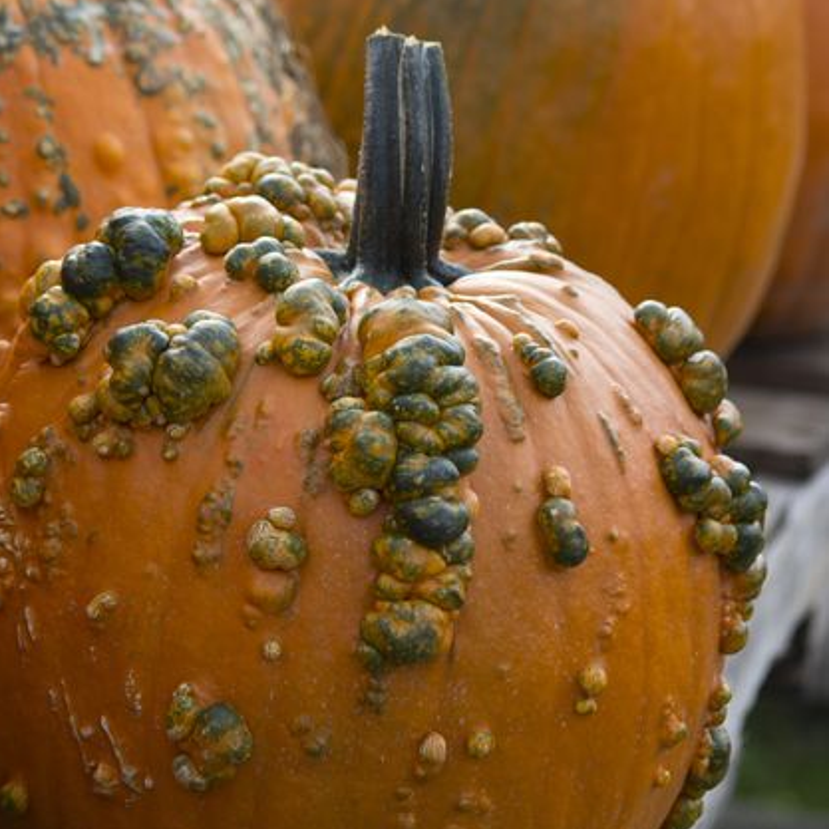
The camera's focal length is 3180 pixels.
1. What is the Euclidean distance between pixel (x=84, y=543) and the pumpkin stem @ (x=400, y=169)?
15.6 centimetres
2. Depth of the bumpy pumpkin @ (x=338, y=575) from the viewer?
93.7 centimetres
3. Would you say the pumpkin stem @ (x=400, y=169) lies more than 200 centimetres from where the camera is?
no
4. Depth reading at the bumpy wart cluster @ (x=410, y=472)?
93.1 centimetres
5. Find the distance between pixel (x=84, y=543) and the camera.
95.2 centimetres
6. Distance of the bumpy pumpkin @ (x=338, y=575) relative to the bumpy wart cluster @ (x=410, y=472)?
3.8 centimetres
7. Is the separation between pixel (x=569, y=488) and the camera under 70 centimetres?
no
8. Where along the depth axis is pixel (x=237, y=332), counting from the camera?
96.9 centimetres
